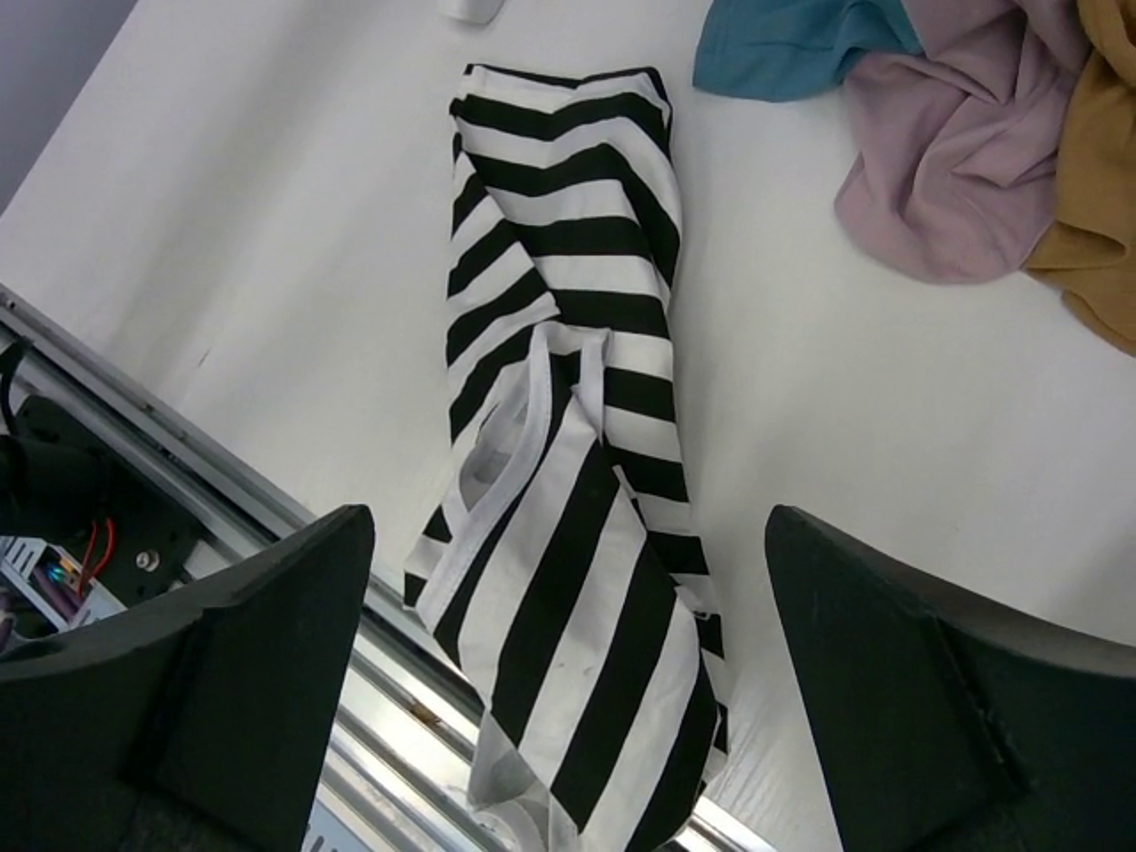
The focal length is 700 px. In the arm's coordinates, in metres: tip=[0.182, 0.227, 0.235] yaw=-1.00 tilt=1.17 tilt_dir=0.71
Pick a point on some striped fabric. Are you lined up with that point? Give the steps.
Striped fabric: pixel (558, 577)
Where the gripper would land, going straight down: (708, 583)
Offset right in the image ≈ -0.050 m
Offset up in the image ≈ -0.001 m
Image right, in the arm's axes = (cos(yaw), sin(yaw)) = (cos(-1.00), sin(-1.00)) = (0.540, -0.841)
Image up, in the arm's axes = (-sin(yaw), cos(yaw)) = (0.841, 0.540)
Move = offset right · image right + offset up · image up = -0.050 · (0.540, -0.841) + (-0.001) · (0.841, 0.540) = (-0.028, 0.042) m
Target = tip + move = (0.182, 0.227) + (-0.028, 0.042) = (0.154, 0.269) m
Length of the move = √((-0.028)² + 0.042²) = 0.050 m
Lined up (within 0.02 m)? 0.050 ≥ 0.02, so no
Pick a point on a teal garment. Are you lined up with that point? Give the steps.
Teal garment: pixel (764, 48)
Where the gripper would land, going straight down: (708, 583)
Offset right in the image ≈ 0.052 m
Offset up in the image ≈ 0.303 m
Image right, in the arm's axes = (cos(yaw), sin(yaw)) = (cos(-1.00), sin(-1.00)) = (0.540, -0.841)
Image up, in the arm's axes = (-sin(yaw), cos(yaw)) = (0.841, 0.540)
Move = offset right · image right + offset up · image up = 0.052 · (0.540, -0.841) + 0.303 · (0.841, 0.540) = (0.283, 0.120) m
Target = tip + move = (0.182, 0.227) + (0.283, 0.120) = (0.465, 0.347) m
Length of the move = √(0.283² + 0.120²) = 0.307 m
Lined up (within 0.02 m)? 0.307 ≥ 0.02, so no
